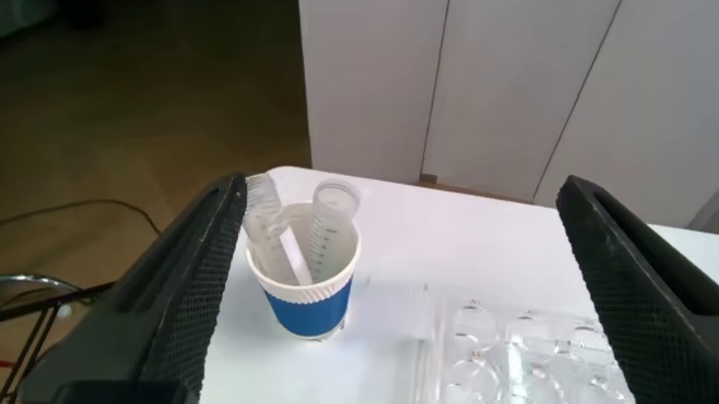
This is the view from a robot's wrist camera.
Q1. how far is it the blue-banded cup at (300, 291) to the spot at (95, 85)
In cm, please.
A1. 232.4 cm.

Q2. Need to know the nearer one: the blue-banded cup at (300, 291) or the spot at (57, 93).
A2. The blue-banded cup at (300, 291).

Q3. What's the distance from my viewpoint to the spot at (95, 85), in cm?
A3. 206.9 cm.

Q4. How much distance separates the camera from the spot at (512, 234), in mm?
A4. 400 mm.

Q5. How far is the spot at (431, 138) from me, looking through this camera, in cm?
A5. 137.5 cm.

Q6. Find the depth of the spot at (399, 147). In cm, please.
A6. 134.1 cm.

